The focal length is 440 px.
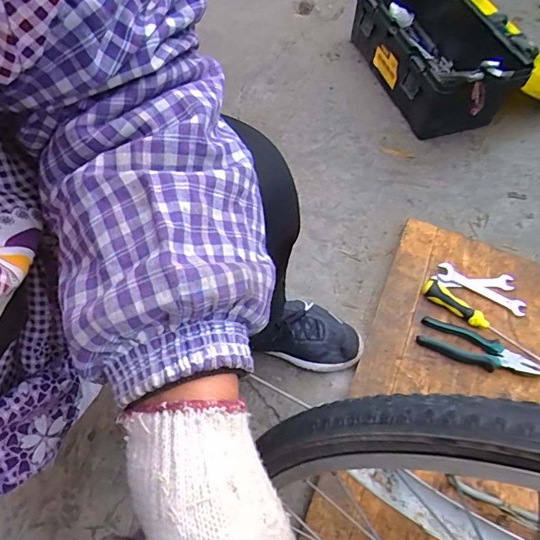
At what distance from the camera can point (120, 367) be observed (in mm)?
225

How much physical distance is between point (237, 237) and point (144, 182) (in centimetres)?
5.8

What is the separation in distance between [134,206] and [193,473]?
12.6 centimetres

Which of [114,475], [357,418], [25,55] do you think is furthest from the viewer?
[114,475]

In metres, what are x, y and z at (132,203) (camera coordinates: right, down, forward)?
(-0.069, -0.033, 0.218)

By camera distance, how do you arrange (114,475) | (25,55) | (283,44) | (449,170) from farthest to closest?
(283,44) → (449,170) → (114,475) → (25,55)

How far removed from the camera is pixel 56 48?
20.2cm

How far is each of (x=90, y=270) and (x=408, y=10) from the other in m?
1.267

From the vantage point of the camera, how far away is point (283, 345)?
717mm

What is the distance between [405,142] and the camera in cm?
103.0

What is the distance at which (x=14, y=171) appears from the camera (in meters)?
0.294

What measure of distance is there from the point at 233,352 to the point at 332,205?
73.7cm

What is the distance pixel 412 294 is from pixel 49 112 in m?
0.693

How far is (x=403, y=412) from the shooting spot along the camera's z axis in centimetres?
26.1

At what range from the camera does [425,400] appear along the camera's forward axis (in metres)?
0.258

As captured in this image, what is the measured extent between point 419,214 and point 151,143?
0.802 m

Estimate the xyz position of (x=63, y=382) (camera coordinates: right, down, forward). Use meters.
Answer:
(-0.171, 0.093, 0.369)

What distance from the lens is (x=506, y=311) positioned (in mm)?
801

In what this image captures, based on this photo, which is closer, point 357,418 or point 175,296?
point 175,296

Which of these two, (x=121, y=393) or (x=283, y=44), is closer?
(x=121, y=393)

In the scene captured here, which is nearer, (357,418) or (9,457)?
(357,418)

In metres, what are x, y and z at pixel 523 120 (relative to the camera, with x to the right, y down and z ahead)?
(0.618, -0.365, 1.073)

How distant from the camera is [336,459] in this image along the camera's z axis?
12.05 inches
